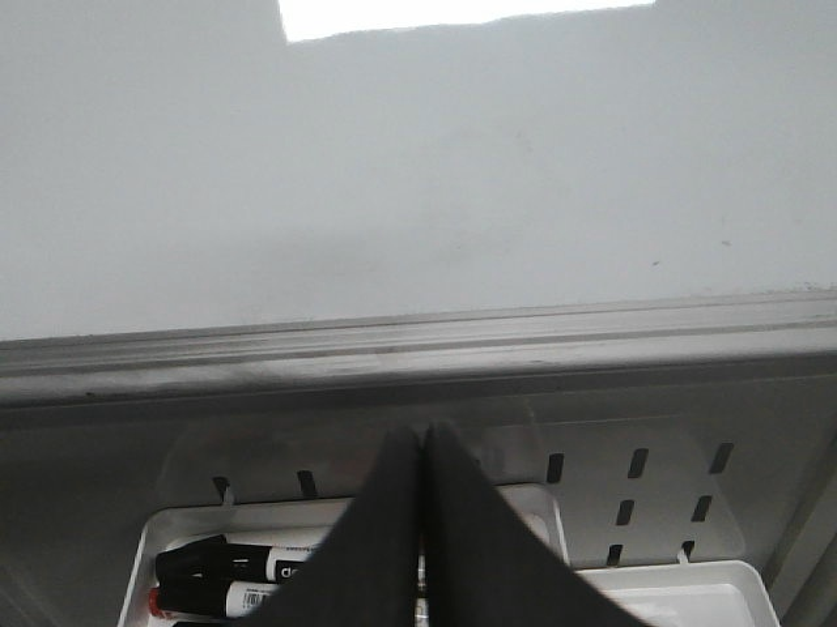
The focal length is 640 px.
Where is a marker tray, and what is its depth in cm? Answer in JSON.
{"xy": [171, 536], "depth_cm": 32.5}
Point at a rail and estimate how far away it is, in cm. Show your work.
Location: (419, 342)
Opposite edges: (416, 317), (420, 375)
Apparent size = √((420 − 416)² + (375 − 317)²) = 58 px
Real size ≈ 1.8 cm
Depth = focal length × real size / apparent size = 640 × 1.8 / 58 = 19.9 cm
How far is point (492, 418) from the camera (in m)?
0.28
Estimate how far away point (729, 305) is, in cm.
19.5
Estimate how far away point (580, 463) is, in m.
0.30
